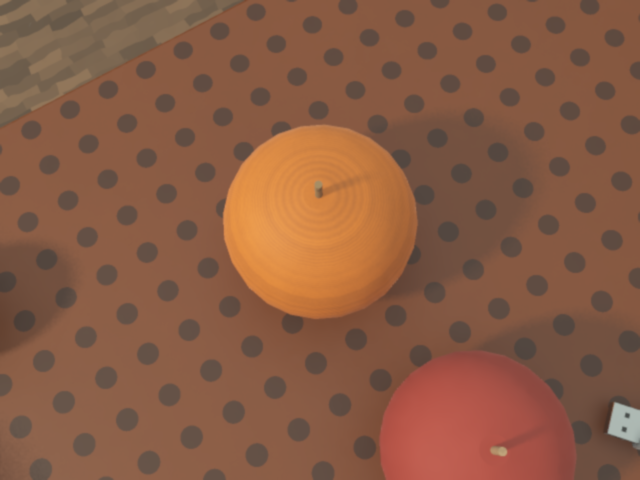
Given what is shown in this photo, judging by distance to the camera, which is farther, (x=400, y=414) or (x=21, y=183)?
(x=21, y=183)

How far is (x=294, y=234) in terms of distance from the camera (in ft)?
0.744

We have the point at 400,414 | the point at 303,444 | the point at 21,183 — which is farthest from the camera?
the point at 21,183

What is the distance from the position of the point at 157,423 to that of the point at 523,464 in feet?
0.451

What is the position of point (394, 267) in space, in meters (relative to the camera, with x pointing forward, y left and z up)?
(0.241, -0.025, -0.009)

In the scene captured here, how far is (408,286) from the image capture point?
28.5 cm

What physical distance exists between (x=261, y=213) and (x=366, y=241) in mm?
35

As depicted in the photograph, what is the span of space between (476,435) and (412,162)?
124mm

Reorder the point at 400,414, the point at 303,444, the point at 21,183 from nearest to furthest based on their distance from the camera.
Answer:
the point at 400,414, the point at 303,444, the point at 21,183

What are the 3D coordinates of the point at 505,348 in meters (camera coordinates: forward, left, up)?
(0.278, -0.073, -0.042)

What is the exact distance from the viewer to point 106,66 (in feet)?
3.780

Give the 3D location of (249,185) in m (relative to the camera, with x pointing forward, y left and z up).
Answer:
(0.237, 0.023, 0.018)

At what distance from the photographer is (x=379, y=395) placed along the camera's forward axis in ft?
0.901

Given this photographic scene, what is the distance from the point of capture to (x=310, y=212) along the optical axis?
0.744ft

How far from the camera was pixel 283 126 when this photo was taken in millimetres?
303

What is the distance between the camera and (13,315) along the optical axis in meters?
0.284

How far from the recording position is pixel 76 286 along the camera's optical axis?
287mm

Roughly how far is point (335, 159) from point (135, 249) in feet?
0.340

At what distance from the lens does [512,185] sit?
0.295 m

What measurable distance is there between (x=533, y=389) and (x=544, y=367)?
0.181 ft

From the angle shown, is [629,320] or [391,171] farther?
[629,320]

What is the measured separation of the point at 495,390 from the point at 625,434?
3.01 inches
